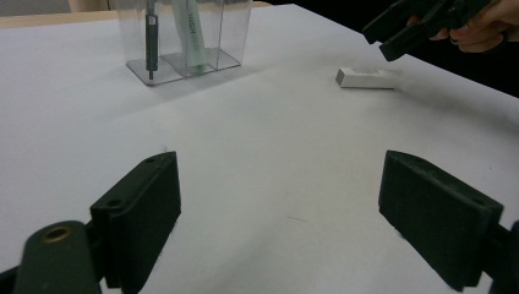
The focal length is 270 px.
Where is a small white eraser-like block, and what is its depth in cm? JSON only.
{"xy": [354, 77], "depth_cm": 33.8}
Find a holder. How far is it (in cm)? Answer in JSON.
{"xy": [184, 34], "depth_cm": 25.6}
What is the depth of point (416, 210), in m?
0.080
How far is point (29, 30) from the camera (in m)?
0.309
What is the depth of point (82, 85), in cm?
25.1
